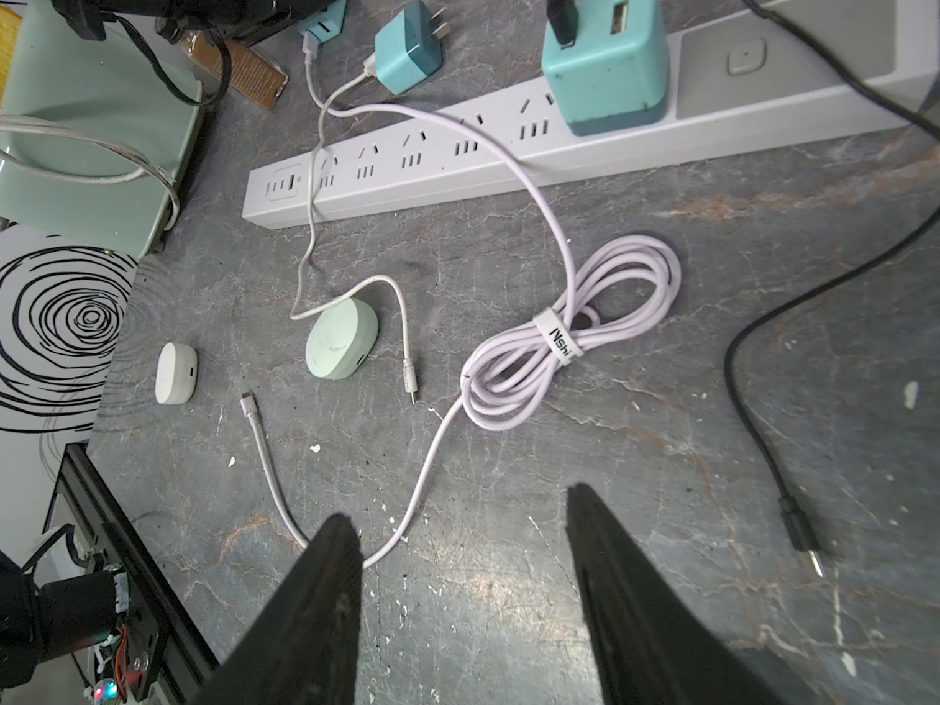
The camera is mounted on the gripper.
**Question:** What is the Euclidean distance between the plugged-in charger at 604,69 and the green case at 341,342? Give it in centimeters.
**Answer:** Close to 22.0cm.

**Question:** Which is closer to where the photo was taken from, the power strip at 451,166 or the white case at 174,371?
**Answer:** The power strip, by the look of it.

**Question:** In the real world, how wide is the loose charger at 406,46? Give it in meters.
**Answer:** 0.063m

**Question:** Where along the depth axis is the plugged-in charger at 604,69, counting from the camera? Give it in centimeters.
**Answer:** Estimated at 17.4cm.

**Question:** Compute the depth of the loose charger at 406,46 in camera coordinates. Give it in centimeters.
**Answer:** The depth is 32.1cm.

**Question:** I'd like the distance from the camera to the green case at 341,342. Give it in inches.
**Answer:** The green case at 341,342 sits about 11.8in away.

